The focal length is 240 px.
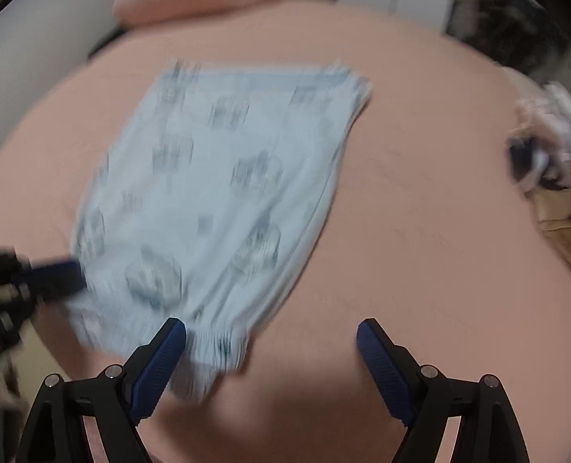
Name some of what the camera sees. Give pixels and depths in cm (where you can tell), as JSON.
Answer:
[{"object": "pink bed", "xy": [432, 216]}, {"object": "light blue printed garment", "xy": [215, 176], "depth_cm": 13.7}]

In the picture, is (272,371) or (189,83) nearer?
(272,371)

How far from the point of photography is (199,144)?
149 millimetres

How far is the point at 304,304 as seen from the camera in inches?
4.68

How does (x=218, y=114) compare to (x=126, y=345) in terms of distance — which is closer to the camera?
(x=126, y=345)

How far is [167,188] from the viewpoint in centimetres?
13.5

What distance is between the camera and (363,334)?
0.106m

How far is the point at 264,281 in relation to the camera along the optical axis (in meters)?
0.113

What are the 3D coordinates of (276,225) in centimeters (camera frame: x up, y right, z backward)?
(0.3, -0.5, -12.3)

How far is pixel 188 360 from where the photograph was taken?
0.102m

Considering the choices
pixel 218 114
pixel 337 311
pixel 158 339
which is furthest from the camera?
pixel 218 114

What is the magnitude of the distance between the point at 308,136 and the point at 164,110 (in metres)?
0.124

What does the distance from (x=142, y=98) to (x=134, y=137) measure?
0.068 meters

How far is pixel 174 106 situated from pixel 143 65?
17.0 centimetres

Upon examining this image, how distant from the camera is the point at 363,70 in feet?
0.677

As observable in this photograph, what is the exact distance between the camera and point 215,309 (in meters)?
0.109

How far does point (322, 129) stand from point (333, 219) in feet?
0.206

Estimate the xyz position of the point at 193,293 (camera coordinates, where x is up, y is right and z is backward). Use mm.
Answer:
(-30, -45, -111)
